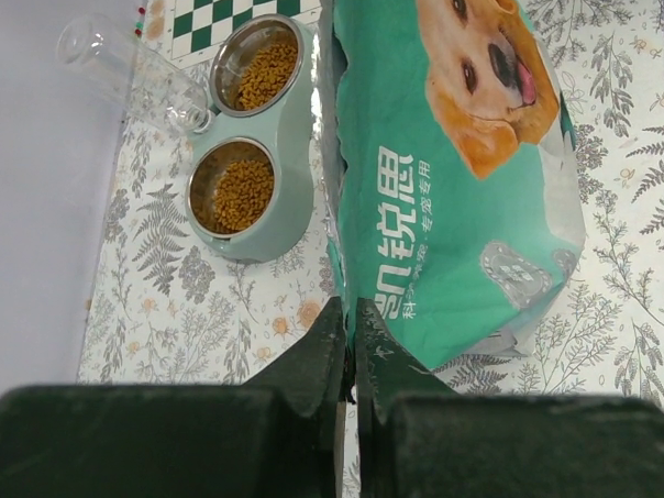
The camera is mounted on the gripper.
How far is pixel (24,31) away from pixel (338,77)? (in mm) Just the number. 688
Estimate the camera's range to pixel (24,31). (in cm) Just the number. 64.0
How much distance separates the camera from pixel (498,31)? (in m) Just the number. 0.227
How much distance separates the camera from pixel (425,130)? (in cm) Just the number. 18.2
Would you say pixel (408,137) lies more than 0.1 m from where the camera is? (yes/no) Yes.
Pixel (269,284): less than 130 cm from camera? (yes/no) Yes.
